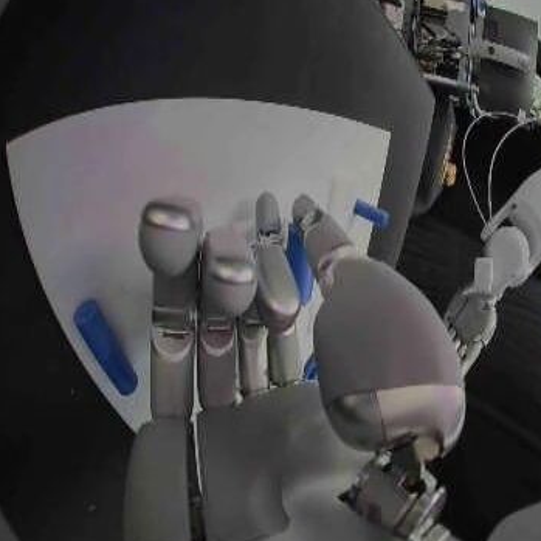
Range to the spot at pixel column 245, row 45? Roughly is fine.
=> Approximately 4 inches.
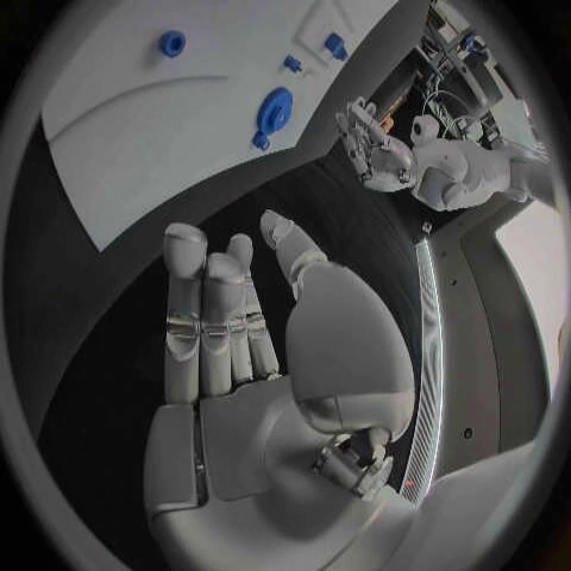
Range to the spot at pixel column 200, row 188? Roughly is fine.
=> Approximately 8 inches.
